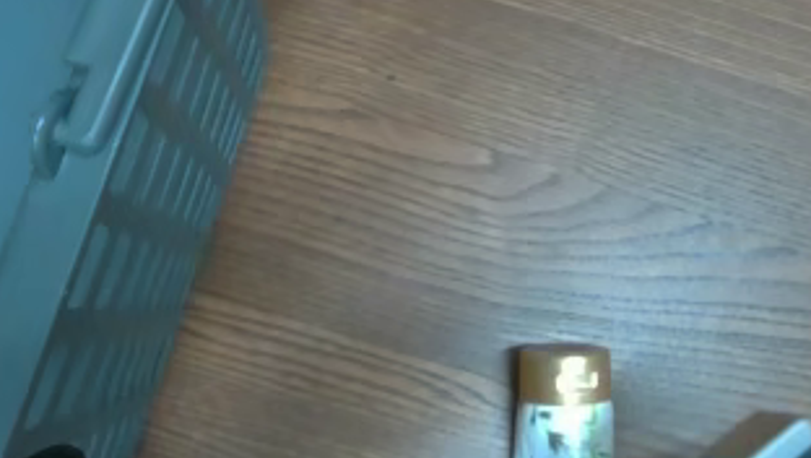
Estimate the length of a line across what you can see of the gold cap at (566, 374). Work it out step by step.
Physical span ≈ 4.6 cm
Opposite edges: (521, 374), (609, 374)
Span in pixels = 609 − 521 = 88 px
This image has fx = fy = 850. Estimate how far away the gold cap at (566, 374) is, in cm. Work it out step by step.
Depth = focal length × physical span ÷ span in pixels = 850 × 4.6 ÷ 88 = 44.4 cm
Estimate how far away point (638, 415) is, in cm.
47.7
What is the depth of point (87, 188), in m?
0.200
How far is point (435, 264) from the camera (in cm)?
47.6
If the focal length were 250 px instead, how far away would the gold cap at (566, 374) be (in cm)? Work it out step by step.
Depth = focal length × physical span ÷ span in pixels = 250 × 4.6 ÷ 88 = 13.1 cm
